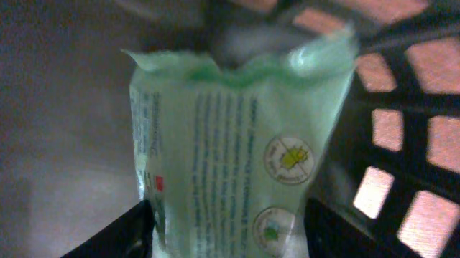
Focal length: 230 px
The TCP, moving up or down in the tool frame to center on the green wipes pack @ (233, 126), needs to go 0.037 m up.
